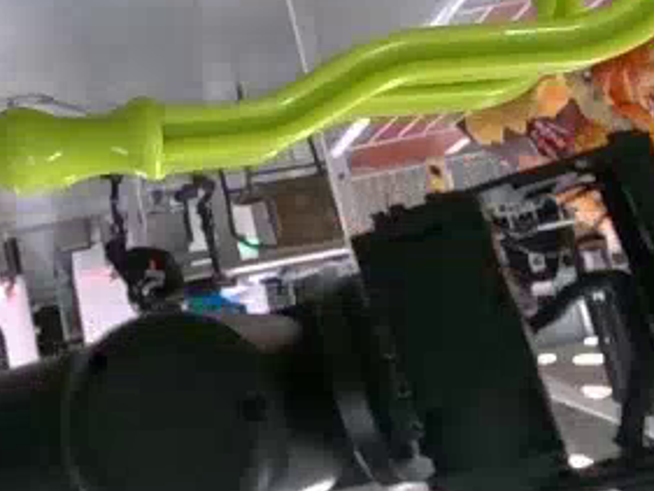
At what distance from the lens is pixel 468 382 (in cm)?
28.8

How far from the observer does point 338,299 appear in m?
0.300

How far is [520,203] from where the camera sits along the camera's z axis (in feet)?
1.000

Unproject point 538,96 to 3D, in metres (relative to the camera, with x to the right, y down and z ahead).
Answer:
(0.150, -0.109, 0.691)

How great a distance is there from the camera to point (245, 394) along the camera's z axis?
27.2 centimetres

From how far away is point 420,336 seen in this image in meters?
0.290

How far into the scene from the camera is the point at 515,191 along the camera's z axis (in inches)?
11.86

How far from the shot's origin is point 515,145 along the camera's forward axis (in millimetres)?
720

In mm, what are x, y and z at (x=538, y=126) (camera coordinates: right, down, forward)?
(152, -88, 703)

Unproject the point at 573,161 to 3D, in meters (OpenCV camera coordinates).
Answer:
(0.075, -0.027, 0.299)

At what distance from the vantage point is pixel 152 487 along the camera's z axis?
260mm

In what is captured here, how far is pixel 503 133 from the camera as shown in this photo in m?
0.727
